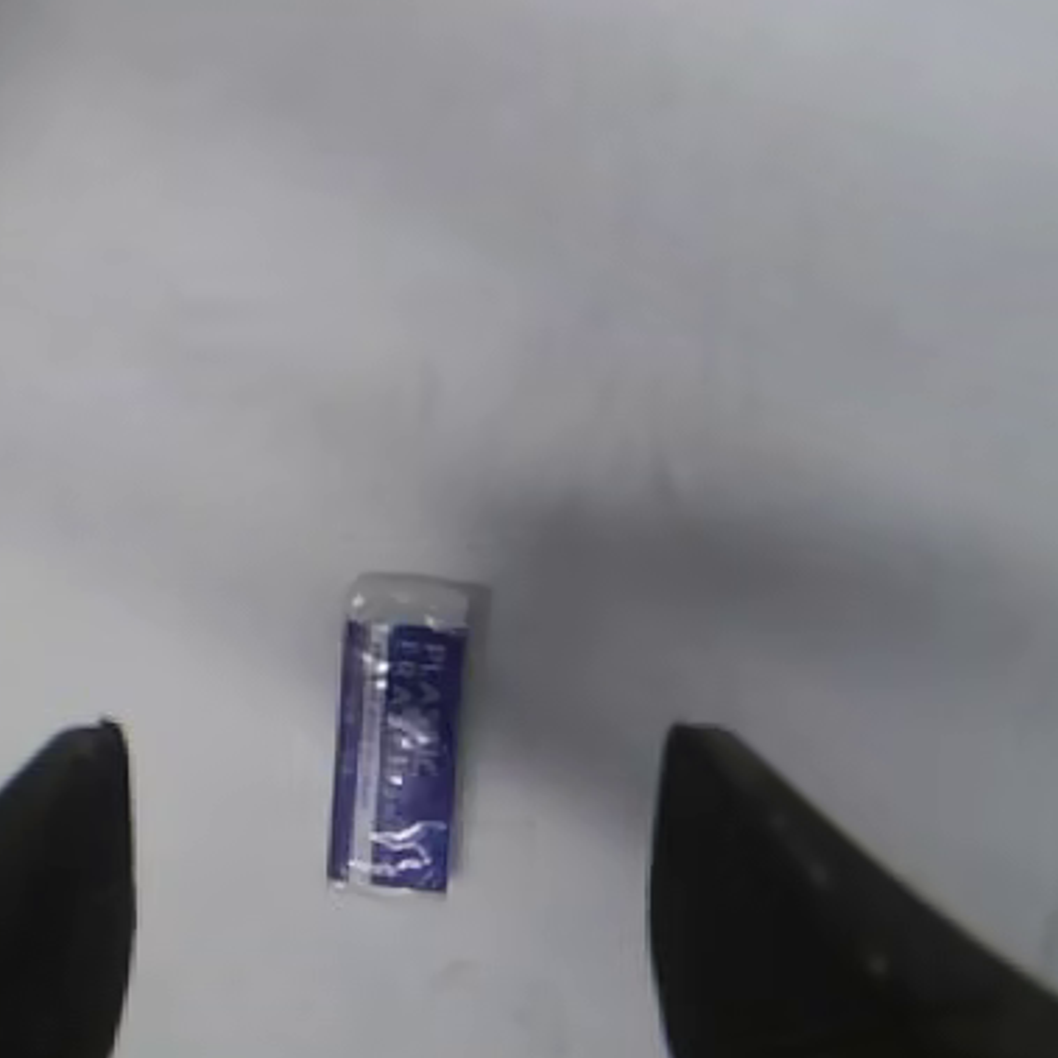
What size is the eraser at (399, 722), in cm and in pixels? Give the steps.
True size ≈ 5.4 cm
Edges: (384, 888), (414, 577)
Size in pixels = sqrt((414 - 384)^2 + (888 - 577)^2) = 312 px
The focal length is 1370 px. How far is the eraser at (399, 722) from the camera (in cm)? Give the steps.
Depth = focal length * true size / size in pixels = 1370 * 5.4 / 312 = 23.7 cm
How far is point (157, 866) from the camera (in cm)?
25.1
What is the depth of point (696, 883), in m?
0.106
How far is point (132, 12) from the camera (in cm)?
25.9
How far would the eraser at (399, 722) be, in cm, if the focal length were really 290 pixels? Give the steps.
Depth = focal length * true size / size in pixels = 290 * 5.4 / 312 = 5.0 cm
